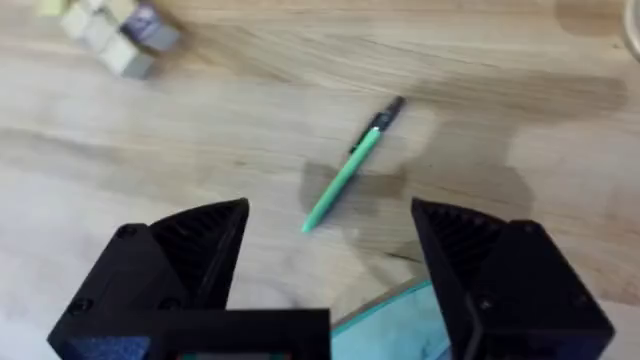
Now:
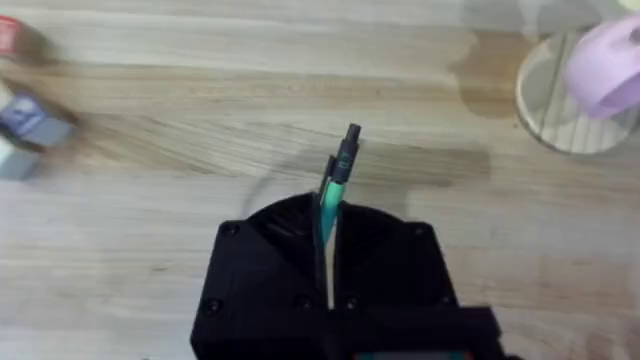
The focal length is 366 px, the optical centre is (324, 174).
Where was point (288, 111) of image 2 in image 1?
[365, 24]
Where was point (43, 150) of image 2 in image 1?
[158, 54]
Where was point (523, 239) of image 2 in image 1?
[596, 169]
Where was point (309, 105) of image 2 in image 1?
[386, 18]
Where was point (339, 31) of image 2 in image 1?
out of view
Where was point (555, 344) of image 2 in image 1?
[609, 275]
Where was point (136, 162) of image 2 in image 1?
[228, 69]
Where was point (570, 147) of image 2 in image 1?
out of view
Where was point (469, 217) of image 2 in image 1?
[538, 142]
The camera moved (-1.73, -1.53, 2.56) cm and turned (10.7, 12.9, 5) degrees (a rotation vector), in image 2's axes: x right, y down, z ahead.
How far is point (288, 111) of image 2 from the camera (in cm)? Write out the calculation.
In image 1: (365, 24)
Lens distortion: small
Corrected for the turn = (365, 24) rotated by (-10.7, -12.9, -5) degrees = (272, 99)
Disparity in x = 272 - 288 = -16 px
Pixels from centre = 272 - 324 = -52 px
Depth = (focal length · move right - pixels from centre · move ahead) / disparity = (366 · (-1.73) - (-52) · 2.56) / (-16) = (-633.18 - (-133.12)) / (-16) = -500.06 / (-16) = 31.3 cm
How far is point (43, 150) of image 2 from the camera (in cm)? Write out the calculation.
In image 1: (158, 54)
Lens distortion: small
Corrected for the turn = (158, 54) rotated by (-10.7, -12.9, -5) degrees = (47, 135)
Disparity in y = 135 - 150 = -15 px
Pixels from centre = 135 - 174 = -39 px
Depth = (focal length · move down - pixels from centre · move ahead) / disparity = (366 · (-1.53) - (-39) · 2.56) / (-15) = (-559.98 - (-99.84)) / (-15) = -460.14 / (-15) = 30.7 cm
